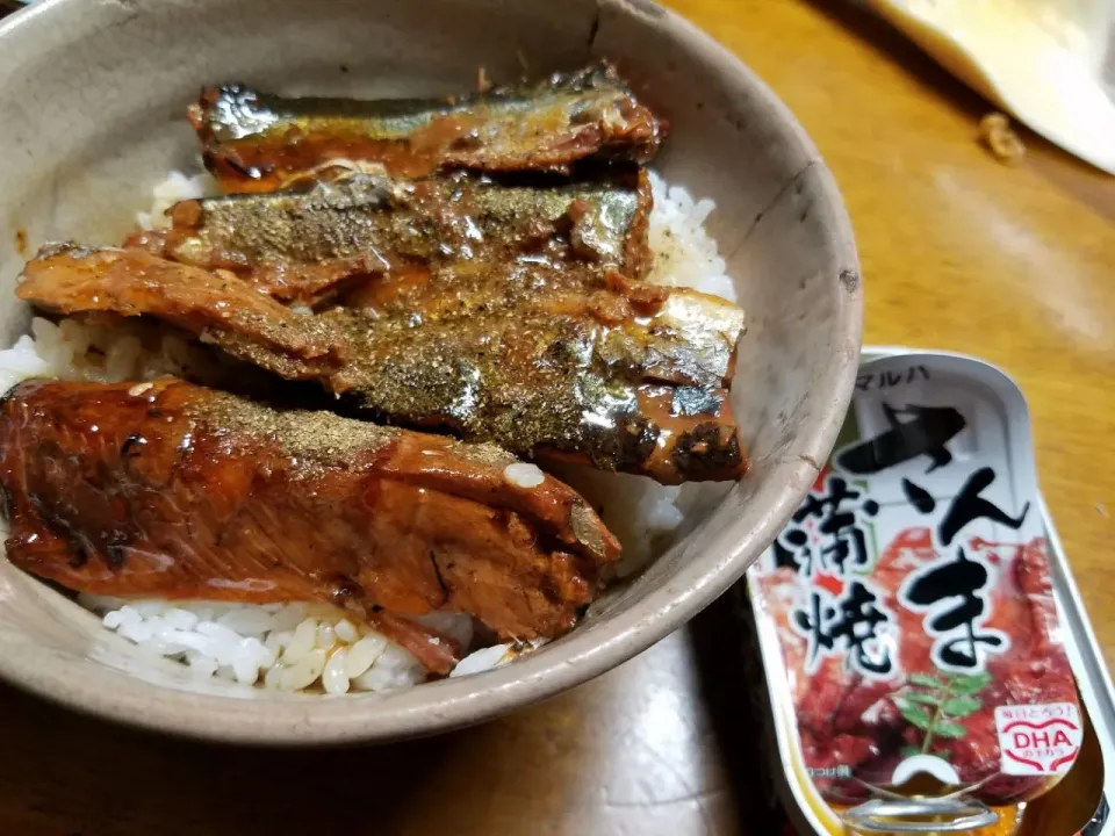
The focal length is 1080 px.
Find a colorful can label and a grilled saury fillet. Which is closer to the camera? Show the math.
Colorful can label: pixel (922, 598), depth ≈ 19.1 cm
Grilled saury fillet: pixel (465, 364), depth ≈ 15.1 cm
Compare the depths: 15.1 < 19.1
Closer: grilled saury fillet
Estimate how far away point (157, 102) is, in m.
0.18
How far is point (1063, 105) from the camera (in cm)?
25.5
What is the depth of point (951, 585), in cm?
19.1
